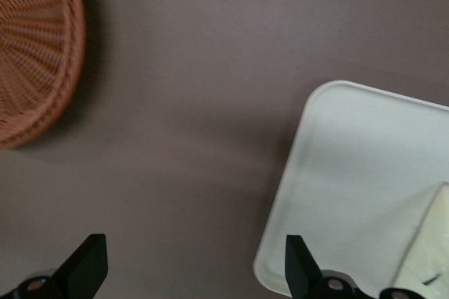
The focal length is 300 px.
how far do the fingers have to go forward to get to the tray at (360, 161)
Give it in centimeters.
16.7 cm.
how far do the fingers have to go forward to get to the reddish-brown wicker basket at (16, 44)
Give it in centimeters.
21.5 cm.
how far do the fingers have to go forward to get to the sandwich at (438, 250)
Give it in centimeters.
15.7 cm.
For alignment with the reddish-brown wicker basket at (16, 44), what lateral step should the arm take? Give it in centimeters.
From here, 22.7 cm left.
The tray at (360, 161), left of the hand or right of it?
Right!
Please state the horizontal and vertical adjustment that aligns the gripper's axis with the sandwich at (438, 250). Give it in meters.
It's 0.255 m right and 0.097 m down in the gripper's frame.
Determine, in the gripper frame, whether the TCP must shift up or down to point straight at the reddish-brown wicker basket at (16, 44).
Go up.
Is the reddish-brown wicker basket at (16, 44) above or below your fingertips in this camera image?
In the camera image, the reddish-brown wicker basket at (16, 44) is above the fingertips.
